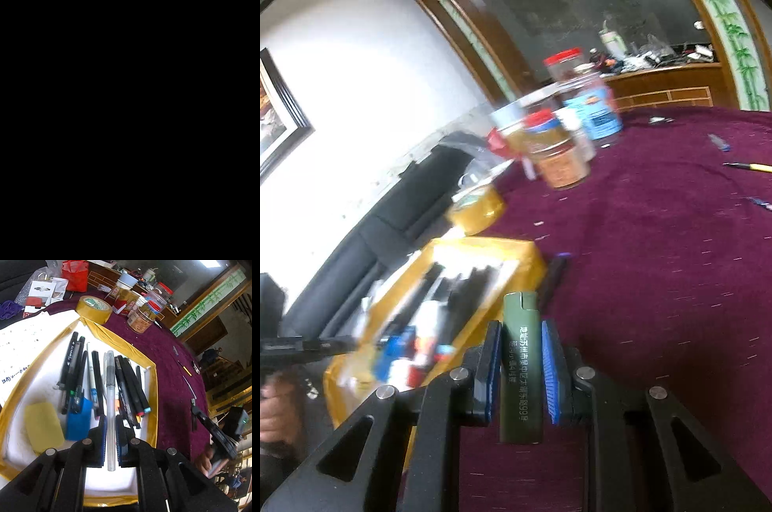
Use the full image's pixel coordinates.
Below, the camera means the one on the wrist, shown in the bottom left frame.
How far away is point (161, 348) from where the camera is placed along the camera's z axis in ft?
1.636

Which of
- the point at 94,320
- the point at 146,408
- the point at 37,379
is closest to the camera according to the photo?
the point at 37,379

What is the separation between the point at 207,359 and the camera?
2.748 m

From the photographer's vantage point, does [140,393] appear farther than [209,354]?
No

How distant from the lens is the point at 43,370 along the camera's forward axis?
0.158 m

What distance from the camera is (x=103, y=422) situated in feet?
0.343

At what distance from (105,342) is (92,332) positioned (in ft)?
0.130

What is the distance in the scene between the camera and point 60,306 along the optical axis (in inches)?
9.62

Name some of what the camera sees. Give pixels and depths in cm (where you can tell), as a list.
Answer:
- purple cloth (174, 380): 44.1 cm
- blue block (78, 421): 15.1 cm
- tape roll (94, 309): 26.4 cm
- gold-edged tray (152, 384): 28.3 cm
- clear pen (110, 396)

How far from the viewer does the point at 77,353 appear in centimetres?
19.9

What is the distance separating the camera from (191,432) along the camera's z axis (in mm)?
374

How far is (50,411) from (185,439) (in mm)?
388

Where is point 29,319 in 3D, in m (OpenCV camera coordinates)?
(-0.204, -0.151, 0.166)

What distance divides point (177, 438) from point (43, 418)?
341mm

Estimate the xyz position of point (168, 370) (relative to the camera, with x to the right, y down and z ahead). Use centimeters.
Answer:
(16.7, -5.8, 44.2)

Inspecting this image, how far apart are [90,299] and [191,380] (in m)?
0.596

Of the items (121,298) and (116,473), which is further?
(121,298)

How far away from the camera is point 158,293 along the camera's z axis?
40.9 centimetres
